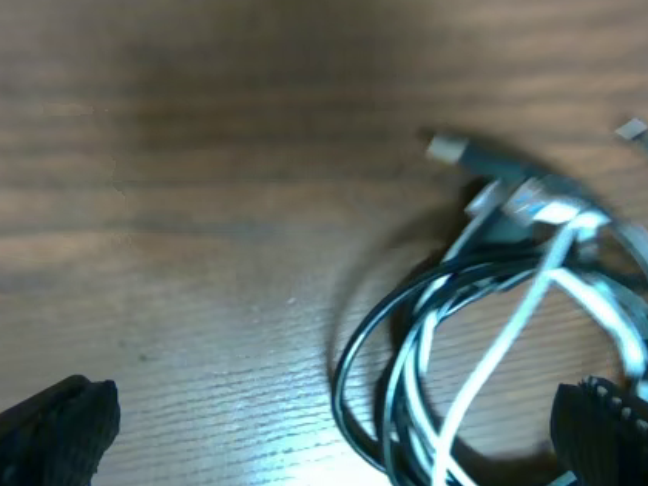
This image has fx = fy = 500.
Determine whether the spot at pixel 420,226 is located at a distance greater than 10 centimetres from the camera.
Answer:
yes
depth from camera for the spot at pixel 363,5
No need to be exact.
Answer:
It's 19 centimetres away.
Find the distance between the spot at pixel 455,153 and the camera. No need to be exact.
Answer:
The camera is 19 centimetres from the spot at pixel 455,153.
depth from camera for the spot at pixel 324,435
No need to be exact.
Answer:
Roughly 19 centimetres.
